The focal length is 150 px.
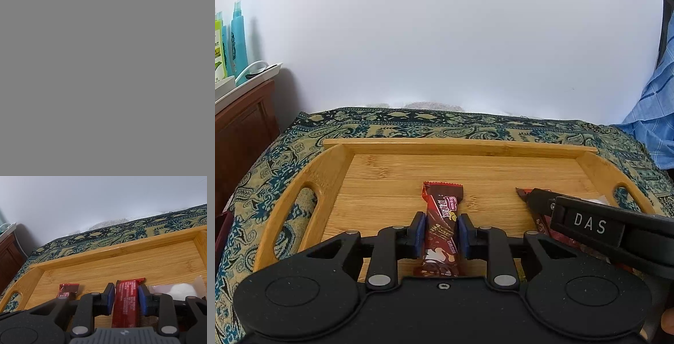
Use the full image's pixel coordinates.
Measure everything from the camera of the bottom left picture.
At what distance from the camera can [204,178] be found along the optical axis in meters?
0.310

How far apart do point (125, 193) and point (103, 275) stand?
0.275 meters

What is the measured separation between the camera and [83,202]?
17.36 inches

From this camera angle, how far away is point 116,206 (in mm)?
431

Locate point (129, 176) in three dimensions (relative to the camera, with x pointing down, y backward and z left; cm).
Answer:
(-22.7, -36.4, -6.5)

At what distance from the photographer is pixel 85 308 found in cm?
8.0

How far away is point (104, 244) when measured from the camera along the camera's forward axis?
1.080ft

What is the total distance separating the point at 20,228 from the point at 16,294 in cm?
34.4

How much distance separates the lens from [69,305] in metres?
0.094

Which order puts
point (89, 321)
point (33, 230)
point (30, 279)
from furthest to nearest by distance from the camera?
point (33, 230), point (30, 279), point (89, 321)

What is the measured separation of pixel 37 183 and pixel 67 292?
1.324ft

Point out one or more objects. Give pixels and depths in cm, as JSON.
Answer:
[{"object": "red bar", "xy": [127, 299], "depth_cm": 15.4}]

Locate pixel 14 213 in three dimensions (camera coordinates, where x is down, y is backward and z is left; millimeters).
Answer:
(-176, -524, 369)

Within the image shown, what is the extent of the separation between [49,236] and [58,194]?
17.7cm

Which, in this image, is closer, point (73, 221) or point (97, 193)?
point (97, 193)

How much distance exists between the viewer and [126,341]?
2.06 inches

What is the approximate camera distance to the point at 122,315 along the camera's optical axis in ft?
0.473

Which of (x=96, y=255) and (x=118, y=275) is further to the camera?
(x=96, y=255)
